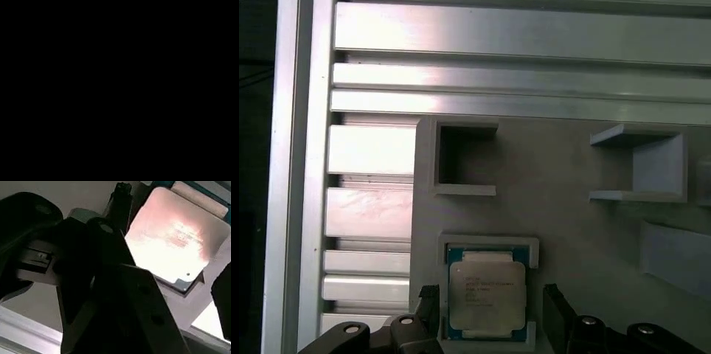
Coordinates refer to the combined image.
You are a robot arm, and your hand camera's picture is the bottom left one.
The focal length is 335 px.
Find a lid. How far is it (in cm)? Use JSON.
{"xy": [177, 236], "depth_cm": 16.1}
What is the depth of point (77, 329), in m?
0.10
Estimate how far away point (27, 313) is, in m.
0.21
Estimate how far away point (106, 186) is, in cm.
16.4
